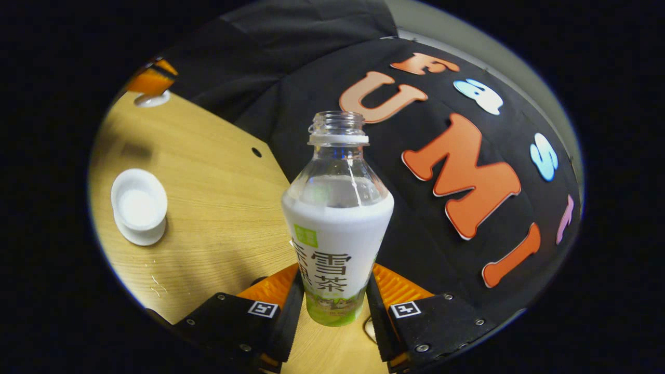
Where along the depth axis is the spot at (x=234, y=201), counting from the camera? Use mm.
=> 292 mm
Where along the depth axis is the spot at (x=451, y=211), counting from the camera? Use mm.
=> 359 mm
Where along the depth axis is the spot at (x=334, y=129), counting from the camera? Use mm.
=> 73 mm
